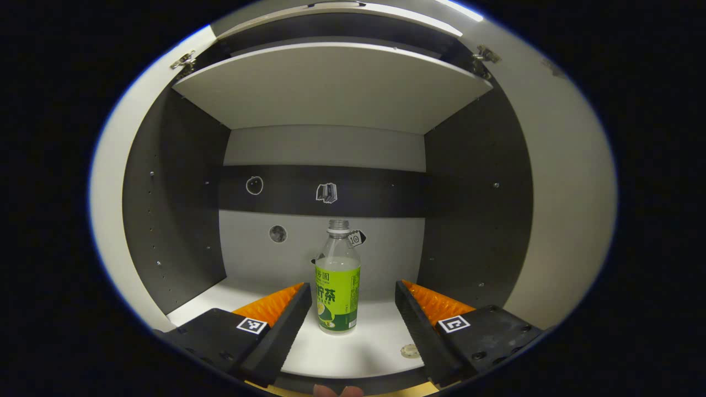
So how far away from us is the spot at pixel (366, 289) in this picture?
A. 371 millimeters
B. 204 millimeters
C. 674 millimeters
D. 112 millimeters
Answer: A.
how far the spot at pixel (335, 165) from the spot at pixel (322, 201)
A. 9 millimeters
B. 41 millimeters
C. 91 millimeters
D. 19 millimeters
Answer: C.
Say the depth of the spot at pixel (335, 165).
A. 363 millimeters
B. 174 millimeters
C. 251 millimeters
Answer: A.
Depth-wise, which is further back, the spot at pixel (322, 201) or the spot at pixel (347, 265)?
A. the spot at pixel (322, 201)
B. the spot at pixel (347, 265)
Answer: A.
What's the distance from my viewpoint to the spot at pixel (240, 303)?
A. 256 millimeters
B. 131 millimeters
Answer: A.
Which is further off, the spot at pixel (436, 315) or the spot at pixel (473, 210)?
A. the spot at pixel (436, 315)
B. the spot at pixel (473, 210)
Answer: B.
